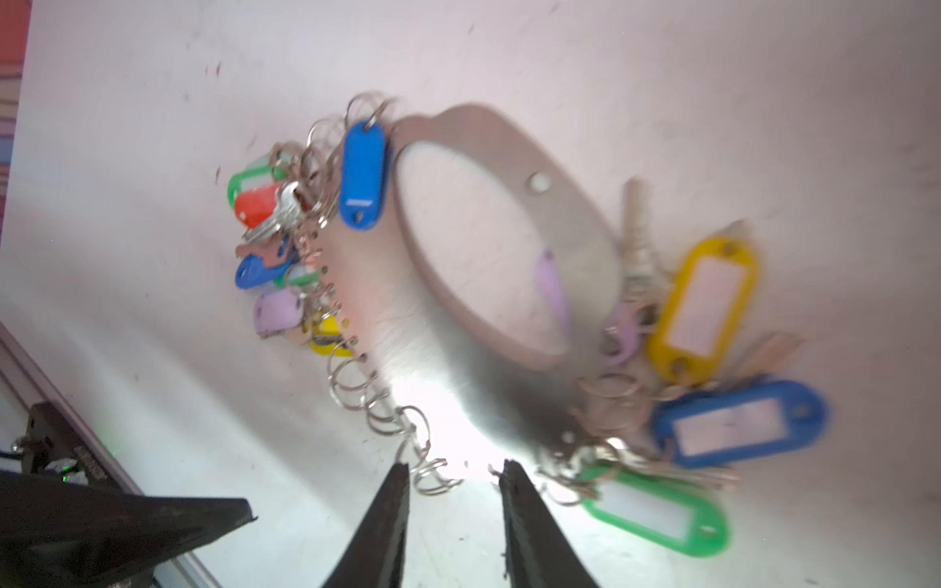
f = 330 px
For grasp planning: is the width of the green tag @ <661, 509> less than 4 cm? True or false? True
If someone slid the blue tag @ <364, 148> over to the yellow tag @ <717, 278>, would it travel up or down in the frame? Down
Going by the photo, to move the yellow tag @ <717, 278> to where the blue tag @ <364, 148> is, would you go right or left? Left
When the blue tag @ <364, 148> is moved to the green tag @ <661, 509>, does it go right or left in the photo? Right
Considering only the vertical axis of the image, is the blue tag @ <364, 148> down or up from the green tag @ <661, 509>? Up
